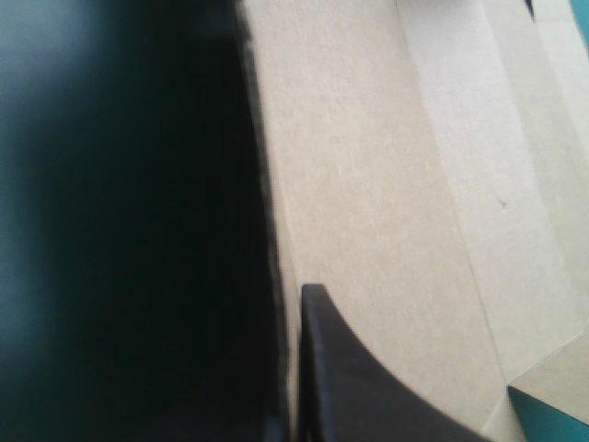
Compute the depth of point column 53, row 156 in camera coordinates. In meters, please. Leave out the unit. 0.177
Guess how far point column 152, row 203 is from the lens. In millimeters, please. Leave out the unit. 195
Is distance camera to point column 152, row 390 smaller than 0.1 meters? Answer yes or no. no
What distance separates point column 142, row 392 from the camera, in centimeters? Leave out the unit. 17.7
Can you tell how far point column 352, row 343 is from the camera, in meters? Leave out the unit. 0.087
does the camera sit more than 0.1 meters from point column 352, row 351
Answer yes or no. no
